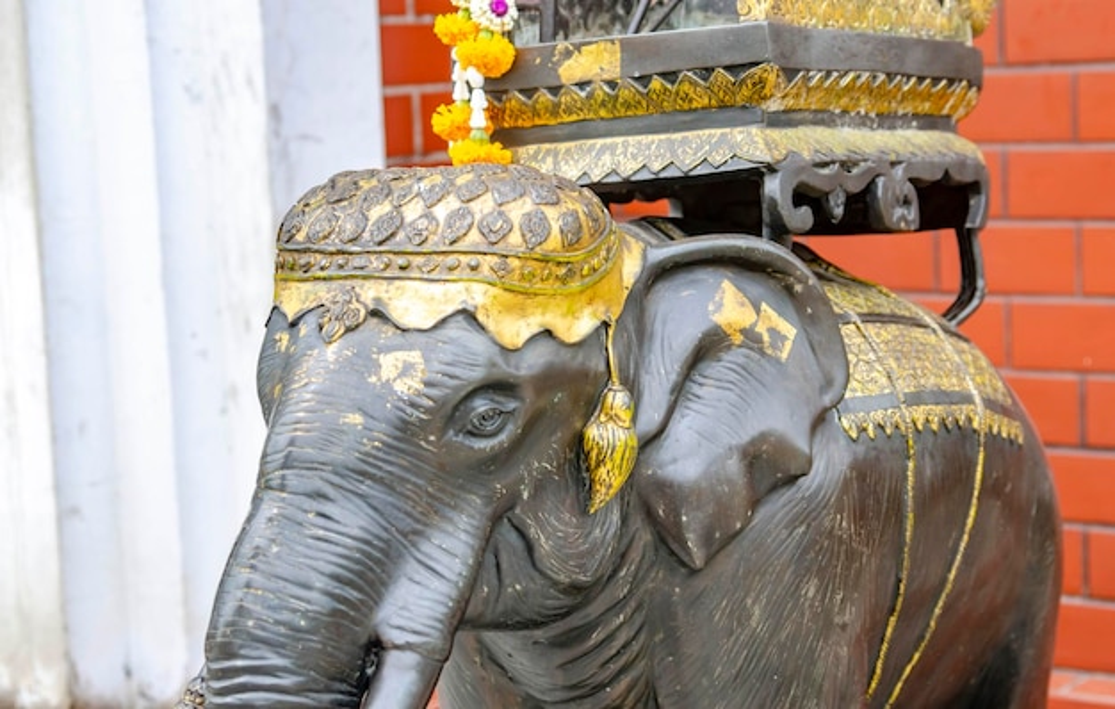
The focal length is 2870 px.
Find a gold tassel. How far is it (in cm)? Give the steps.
Location: (610, 439)
Edges: (604, 505), (610, 326)
Apparent size = sqrt((610 - 604)^2 + (505 - 326)^2) = 179 px
Actual size: about 14.3 cm
Depth = focal length * actual size / apparent size = 2870 * 14.3 / 179 = 229.3 cm
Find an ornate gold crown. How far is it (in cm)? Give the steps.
Location: (456, 253)
Edges: (278, 243), (638, 260)
Apparent size = sqrt((638 - 278)^2 + (260 - 243)^2) = 360 px
Actual size: about 28.4 cm
Depth = focal length * actual size / apparent size = 2870 * 28.4 / 360 = 226.4 cm
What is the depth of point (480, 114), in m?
2.572
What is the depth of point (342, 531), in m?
2.173
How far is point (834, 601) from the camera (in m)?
2.455
